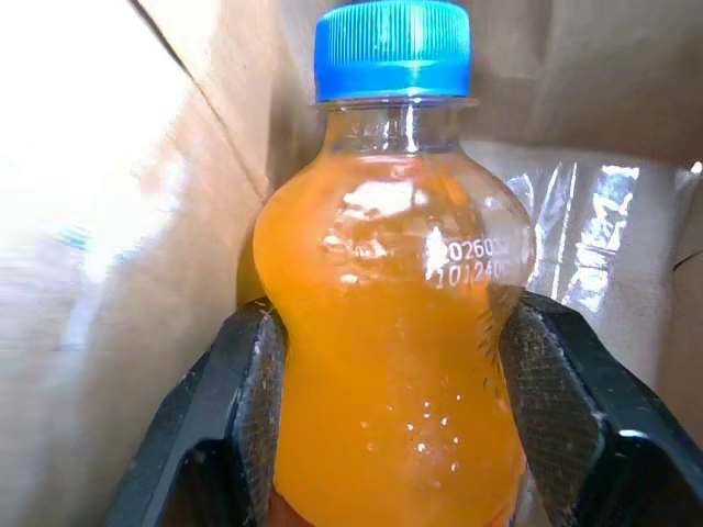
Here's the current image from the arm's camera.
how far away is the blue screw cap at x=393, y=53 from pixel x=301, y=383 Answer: 69 millimetres.
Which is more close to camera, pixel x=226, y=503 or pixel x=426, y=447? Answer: Pixel x=226, y=503.
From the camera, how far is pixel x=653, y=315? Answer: 129 millimetres.
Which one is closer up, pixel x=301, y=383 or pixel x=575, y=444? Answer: Pixel x=575, y=444.
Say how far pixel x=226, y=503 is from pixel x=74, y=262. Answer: 43 millimetres.
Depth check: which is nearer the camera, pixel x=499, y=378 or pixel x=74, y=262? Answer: Pixel x=74, y=262.
